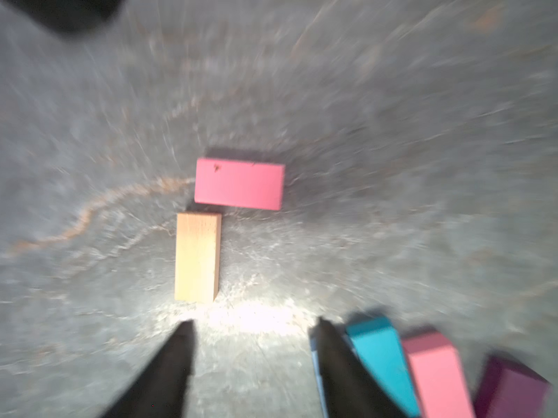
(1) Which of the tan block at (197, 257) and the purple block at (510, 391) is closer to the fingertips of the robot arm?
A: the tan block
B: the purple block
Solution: A
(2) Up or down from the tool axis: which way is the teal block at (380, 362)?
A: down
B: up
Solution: A
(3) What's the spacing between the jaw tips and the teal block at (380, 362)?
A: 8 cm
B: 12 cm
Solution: B
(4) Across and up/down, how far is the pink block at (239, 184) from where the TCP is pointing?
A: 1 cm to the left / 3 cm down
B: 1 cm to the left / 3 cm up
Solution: B
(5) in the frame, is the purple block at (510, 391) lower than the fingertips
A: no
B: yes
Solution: B
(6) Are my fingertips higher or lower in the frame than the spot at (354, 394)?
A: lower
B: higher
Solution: B
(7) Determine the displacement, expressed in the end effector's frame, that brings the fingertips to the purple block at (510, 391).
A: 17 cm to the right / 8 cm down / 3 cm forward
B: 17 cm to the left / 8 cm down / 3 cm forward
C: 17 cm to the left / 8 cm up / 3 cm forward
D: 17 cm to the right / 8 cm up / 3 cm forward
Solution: A
